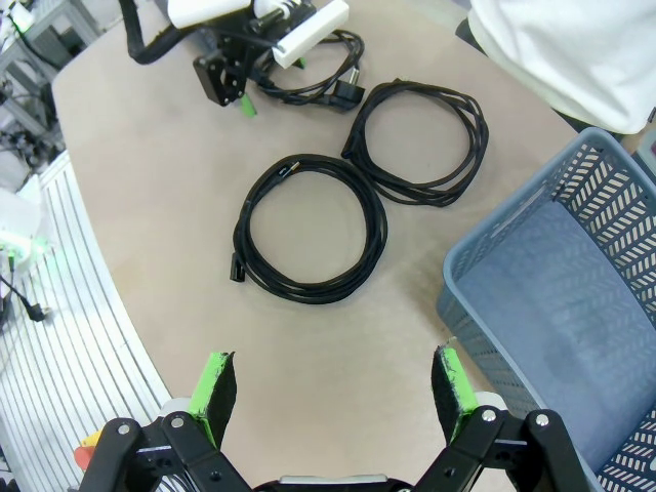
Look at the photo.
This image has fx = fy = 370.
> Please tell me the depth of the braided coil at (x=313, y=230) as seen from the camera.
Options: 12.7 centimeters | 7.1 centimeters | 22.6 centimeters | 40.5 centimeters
40.5 centimeters
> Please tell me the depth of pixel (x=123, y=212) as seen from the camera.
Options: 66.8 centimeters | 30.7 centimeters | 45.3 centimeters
45.3 centimeters
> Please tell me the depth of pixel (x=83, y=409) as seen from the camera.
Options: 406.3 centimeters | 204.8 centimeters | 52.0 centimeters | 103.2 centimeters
52.0 centimeters
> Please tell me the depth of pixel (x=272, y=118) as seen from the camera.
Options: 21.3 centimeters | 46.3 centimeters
46.3 centimeters
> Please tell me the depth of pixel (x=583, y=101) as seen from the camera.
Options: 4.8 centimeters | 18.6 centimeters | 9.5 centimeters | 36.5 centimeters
36.5 centimeters
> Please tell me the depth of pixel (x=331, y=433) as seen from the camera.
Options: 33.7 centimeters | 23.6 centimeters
33.7 centimeters
